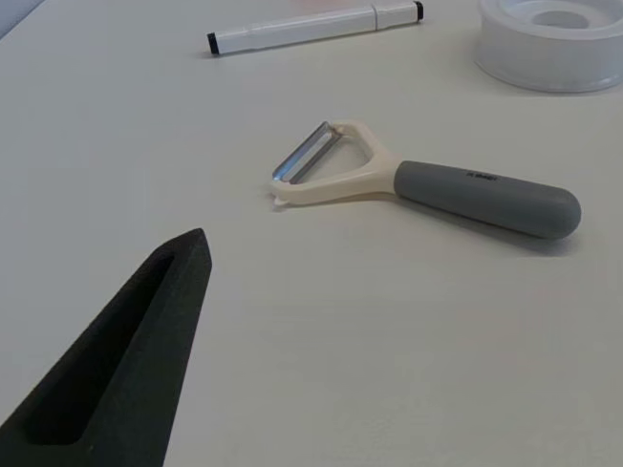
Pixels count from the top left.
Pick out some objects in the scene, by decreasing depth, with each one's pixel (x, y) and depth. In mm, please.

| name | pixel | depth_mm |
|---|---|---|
| white marker | [369, 18] | 445 |
| gray vegetable peeler | [520, 205] | 266 |

